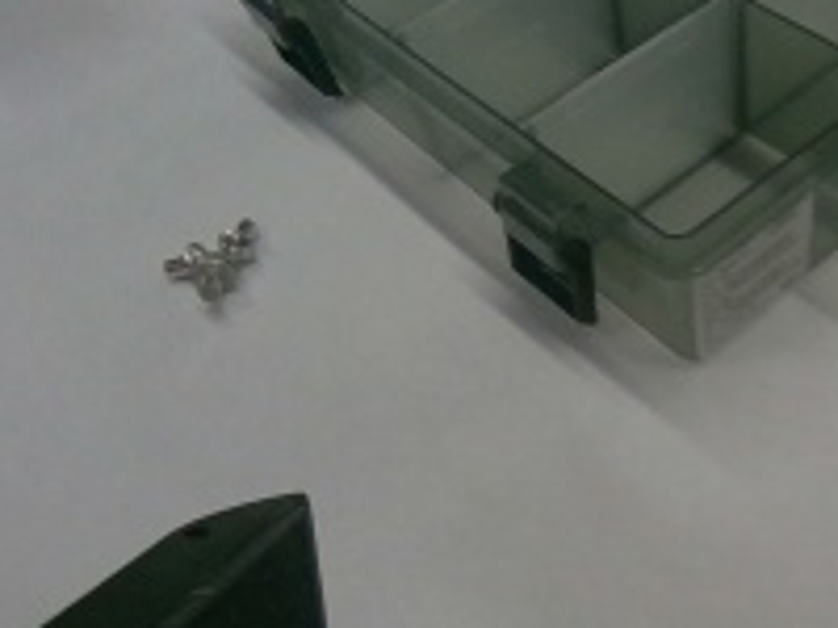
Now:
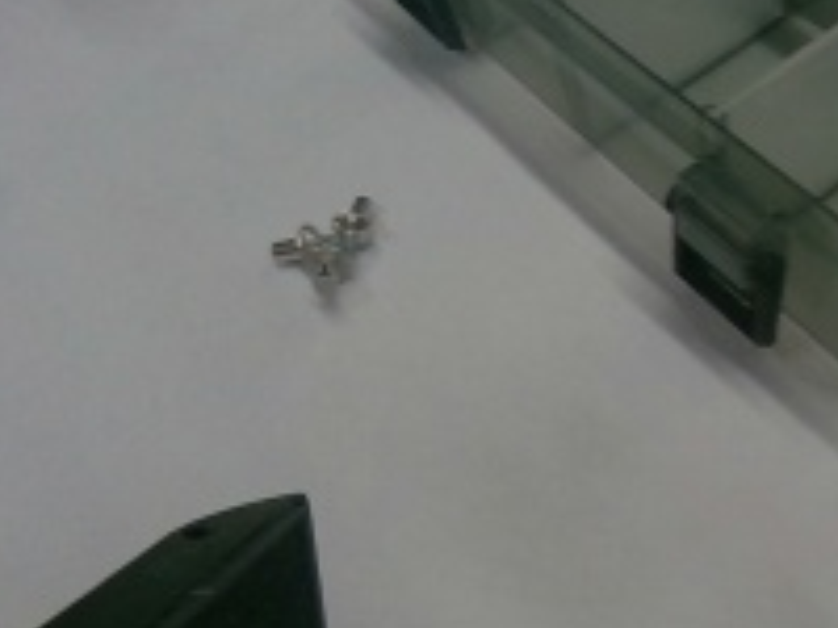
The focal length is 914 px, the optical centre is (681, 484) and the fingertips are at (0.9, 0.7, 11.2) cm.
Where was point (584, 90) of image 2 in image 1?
[434, 121]
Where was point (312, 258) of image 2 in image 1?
[200, 271]
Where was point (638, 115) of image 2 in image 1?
[474, 137]
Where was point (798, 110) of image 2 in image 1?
[603, 125]
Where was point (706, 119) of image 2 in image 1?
[517, 131]
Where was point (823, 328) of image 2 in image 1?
[636, 307]
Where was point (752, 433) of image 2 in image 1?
[579, 399]
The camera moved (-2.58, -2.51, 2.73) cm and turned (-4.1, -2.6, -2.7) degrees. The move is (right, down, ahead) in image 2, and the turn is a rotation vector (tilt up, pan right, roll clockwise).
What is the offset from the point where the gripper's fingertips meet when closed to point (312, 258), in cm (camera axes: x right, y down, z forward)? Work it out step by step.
In image 1: (200, 271)
Lens distortion: small
With the camera's turn undone = (200, 271) rotated by (4.1, 2.6, 2.7) degrees = (255, 185)
Parallax in y = 185 − 258 = -73 px
Pixels from centre = 185 − 484 = -299 px
Depth = (focal length × move down − pixels from centre × move ahead) ÷ parallax = (914 × (-2.51) − (-299) × 2.73) ÷ (-73) = (-2294.14 − (-816.27)) ÷ (-73) = -1477.87 ÷ (-73) = 20.2 cm
Right of the camera = (x − centre x) × depth ÷ focal length = (312 − 681) × 20.2 ÷ 914 = -8.2 cm
Down from the camera = (y − centre y) × depth ÷ focal length = (258 − 484) × 20.2 ÷ 914 = -5.0 cm
Offset = (right, down, depth) − fingertips = (-8.2, -5.0, 20.2) − (0.9, 0.7, 11.2) = (-9.1, -5.7, 9.0) cm
If I closed now, would that point be between the fingertips? no
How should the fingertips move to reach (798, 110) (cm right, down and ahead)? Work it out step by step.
In image 1: (603, 125)
Lens distortion: small
With the camera's turn undone = (603, 125) rotated by (4.1, 2.6, 2.7) degrees = (662, 46)
Parallax in x = 662 − 798 = -136 px
Pixels from centre = 662 − 681 = -19 px
Depth = (focal length × move right − pixels from centre × move ahead) ÷ parallax = (914 × (-2.58) − (-19) × 2.73) ÷ (-136) = (-2358.12 − (-51.87)) ÷ (-136) = -2306.25 ÷ (-136) = 17.0 cm
Right of the camera = (x − centre x) × depth ÷ focal length = (798 − 681) × 17.0 ÷ 914 = 2.2 cm
Down from the camera = (y − centre y) × depth ÷ focal length = (110 − 484) × 17.0 ÷ 914 = -7.0 cm
Offset = (right, down, depth) − fingertips = (2.2, -7.0, 17.0) − (0.9, 0.7, 11.2) = (1.3, -7.7, 5.8) cm
If I closed now, would that point be between the fingertips? no
